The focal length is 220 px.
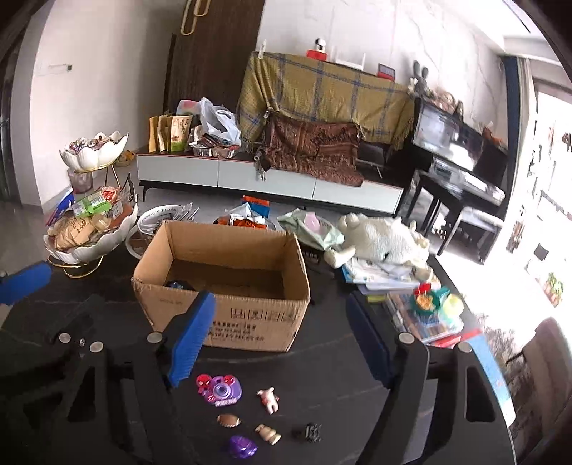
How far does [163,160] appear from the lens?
1312 mm

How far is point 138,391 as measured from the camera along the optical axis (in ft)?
0.153

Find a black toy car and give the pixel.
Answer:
[307, 431]

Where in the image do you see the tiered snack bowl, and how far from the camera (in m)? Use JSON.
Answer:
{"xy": [97, 247], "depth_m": 0.323}

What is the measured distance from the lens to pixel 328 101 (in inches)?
51.21

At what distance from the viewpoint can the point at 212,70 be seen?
1307 millimetres

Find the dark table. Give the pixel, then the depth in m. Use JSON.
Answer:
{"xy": [321, 361], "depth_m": 0.330}

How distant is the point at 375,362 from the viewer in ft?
0.228

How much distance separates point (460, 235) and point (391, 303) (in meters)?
2.274

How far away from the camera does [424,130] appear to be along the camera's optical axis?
1.267 metres

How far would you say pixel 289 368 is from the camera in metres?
0.314

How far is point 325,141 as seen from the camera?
57.56 inches

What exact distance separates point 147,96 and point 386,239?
3.661m

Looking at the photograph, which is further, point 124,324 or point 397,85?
point 397,85

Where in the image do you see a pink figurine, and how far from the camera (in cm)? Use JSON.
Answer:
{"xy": [268, 399], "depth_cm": 25.1}

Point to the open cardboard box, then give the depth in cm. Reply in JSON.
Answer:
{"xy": [250, 322], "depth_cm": 27.2}

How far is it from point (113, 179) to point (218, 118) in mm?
1517

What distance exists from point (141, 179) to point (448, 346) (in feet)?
6.253

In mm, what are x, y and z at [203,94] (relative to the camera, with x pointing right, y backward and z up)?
(-609, -1415, 1091)

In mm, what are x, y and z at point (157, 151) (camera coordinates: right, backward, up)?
(-891, -1344, 592)

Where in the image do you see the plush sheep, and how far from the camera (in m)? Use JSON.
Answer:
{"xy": [384, 237], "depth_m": 0.502}

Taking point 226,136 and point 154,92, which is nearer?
point 226,136
